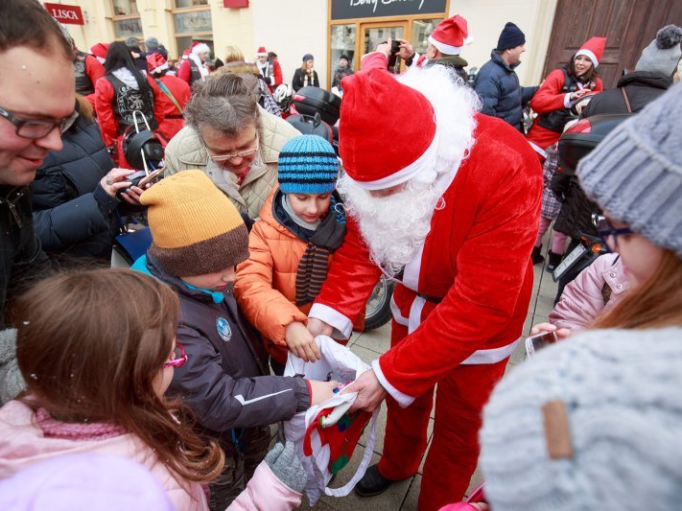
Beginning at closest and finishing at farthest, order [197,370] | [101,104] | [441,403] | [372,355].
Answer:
1. [197,370]
2. [441,403]
3. [372,355]
4. [101,104]

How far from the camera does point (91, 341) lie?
0.90 metres

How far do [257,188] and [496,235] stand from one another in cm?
148

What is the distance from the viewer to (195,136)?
2389mm

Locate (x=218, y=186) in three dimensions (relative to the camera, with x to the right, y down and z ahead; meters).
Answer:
(-0.70, -0.39, 2.24)

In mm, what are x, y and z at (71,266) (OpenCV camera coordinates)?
(-1288, 50, 1857)

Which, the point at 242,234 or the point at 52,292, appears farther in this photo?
the point at 242,234

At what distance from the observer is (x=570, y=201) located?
3.35 m

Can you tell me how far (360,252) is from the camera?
177 cm

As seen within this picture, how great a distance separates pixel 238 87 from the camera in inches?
86.9

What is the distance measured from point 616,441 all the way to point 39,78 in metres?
1.36

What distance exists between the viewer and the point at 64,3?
642 inches

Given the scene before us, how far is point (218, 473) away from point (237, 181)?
1600 millimetres

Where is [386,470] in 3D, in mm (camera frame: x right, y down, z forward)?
(243, 1168, 2167)

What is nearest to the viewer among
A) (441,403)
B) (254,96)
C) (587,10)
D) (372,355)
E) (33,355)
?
(33,355)

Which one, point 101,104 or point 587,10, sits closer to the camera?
point 101,104

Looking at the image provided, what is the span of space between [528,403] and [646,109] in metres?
0.50

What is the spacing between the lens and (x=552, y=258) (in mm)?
4406

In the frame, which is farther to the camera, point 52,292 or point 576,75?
point 576,75

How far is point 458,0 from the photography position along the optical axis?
858 cm

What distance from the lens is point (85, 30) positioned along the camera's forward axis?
16.6 m

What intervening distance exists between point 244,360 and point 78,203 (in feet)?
3.76

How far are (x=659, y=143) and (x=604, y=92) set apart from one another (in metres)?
3.43
